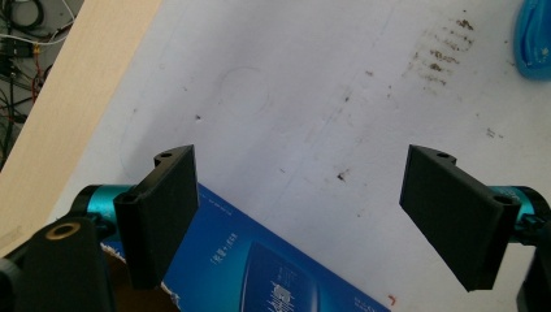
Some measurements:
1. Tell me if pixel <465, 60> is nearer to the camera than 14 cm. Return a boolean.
False
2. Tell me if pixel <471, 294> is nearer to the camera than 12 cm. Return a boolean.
False
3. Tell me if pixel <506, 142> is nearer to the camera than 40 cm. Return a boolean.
True
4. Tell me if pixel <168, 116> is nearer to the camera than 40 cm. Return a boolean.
True
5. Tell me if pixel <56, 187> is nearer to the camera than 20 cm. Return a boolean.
False
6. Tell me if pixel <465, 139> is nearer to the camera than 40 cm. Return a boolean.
True
